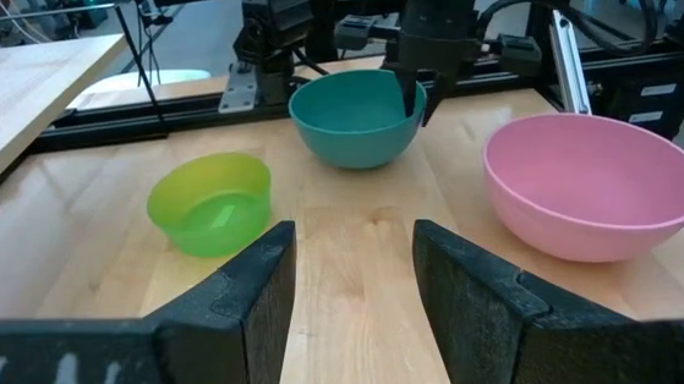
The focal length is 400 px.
The lateral shift required before the jaws line up with the green bowl near (211,201) is 13.0 cm to the left.
The side-to-side move that centers the gripper on the pink bowl near (594,184) is 23.8 cm to the right.
